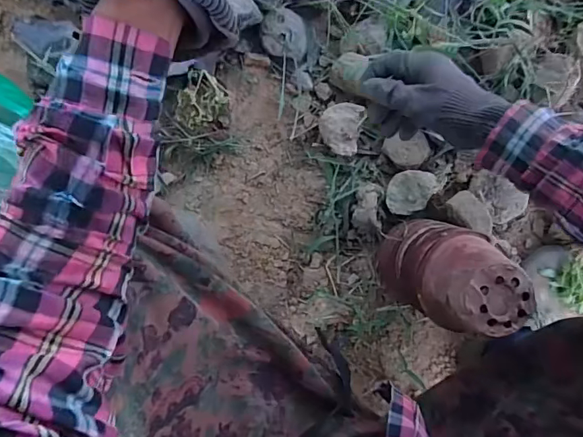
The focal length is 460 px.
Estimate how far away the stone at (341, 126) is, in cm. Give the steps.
Edge pixels: (343, 102), (343, 156)
Actual size ~ 7.3 cm
Size in pixels = 156 - 102 = 54 px
Depth = focal length * actual size / size in pixels = 460 * 7.3 / 54 = 62.2 cm
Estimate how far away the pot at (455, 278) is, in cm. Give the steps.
Edge pixels: (385, 235), (528, 321)
Actual size ~ 19.1 cm
Size in pixels = sqrt((528 - 385)**2 + (321 - 235)**2) = 167 px
Depth = focal length * actual size / size in pixels = 460 * 19.1 / 167 = 52.6 cm
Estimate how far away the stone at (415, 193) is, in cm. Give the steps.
Edge pixels: (385, 190), (438, 190)
Actual size ~ 7.0 cm
Size in pixels = 438 - 385 = 53 px
Depth = focal length * actual size / size in pixels = 460 * 7.0 / 53 = 60.8 cm
